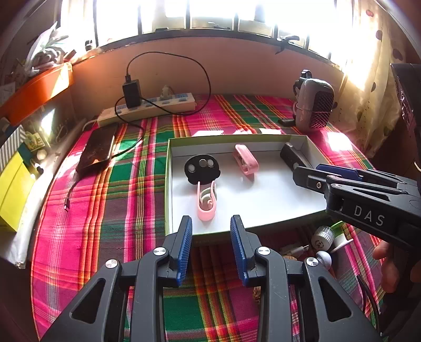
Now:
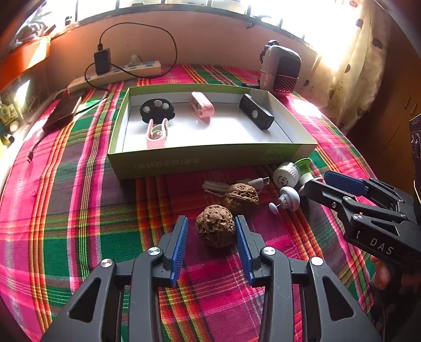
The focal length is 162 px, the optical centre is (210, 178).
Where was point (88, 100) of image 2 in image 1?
[122, 139]
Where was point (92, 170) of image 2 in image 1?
[142, 233]
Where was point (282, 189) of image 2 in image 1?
[318, 253]
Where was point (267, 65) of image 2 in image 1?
[303, 102]
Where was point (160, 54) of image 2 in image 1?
[192, 83]
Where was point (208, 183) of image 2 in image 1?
hidden
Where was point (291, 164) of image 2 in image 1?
[327, 228]
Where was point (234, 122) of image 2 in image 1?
[277, 180]
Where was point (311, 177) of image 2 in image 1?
[344, 239]
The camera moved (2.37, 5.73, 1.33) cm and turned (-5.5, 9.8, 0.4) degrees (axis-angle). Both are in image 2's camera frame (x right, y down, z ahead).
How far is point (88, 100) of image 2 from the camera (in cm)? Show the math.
In image 1: (122, 139)
Lens distortion: too large to triangulate
Depth by eye ~ 23.4 cm
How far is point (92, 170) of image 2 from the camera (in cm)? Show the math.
In image 1: (142, 233)
Lens distortion: too large to triangulate
Depth by eye ~ 14.3 cm
